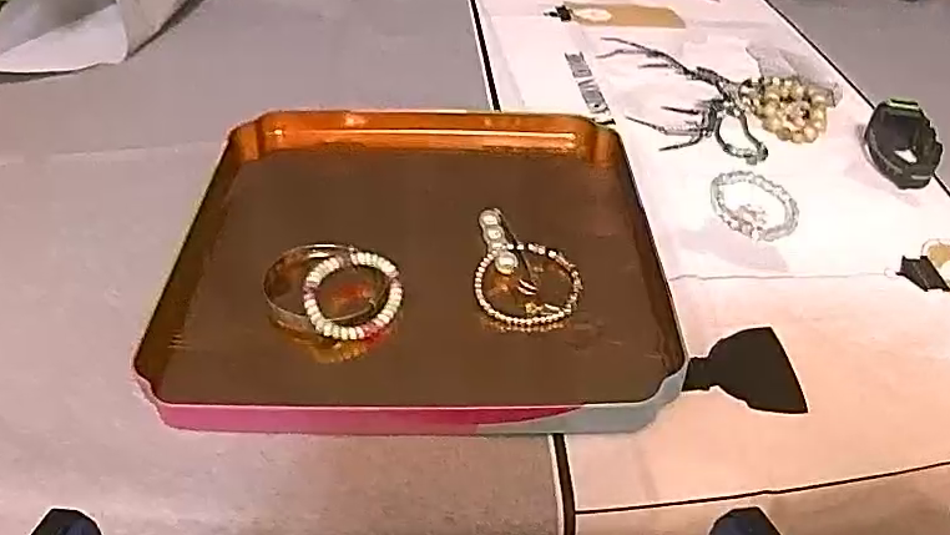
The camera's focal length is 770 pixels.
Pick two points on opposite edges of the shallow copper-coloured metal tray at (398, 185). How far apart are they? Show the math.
Real size ≈ 26.1 cm
Edges: (172, 272), (662, 272)
Apparent size = 662 - 172 = 490 px
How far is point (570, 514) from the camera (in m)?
0.293
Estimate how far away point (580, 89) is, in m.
0.558
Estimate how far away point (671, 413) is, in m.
0.325
